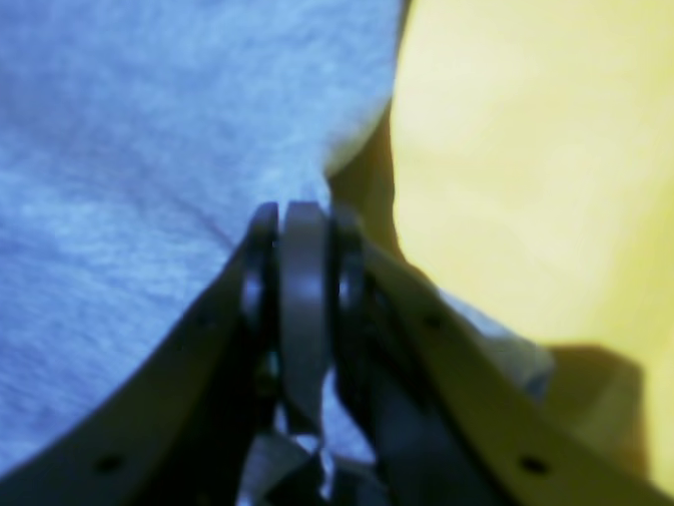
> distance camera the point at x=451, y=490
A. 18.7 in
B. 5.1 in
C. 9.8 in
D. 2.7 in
D
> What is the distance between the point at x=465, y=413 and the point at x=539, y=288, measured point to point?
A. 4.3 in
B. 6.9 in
A
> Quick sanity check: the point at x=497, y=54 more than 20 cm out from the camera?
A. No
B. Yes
A
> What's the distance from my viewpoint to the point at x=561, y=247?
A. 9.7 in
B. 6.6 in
B
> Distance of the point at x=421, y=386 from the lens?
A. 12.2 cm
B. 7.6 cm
B
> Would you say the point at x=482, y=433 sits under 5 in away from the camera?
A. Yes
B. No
A
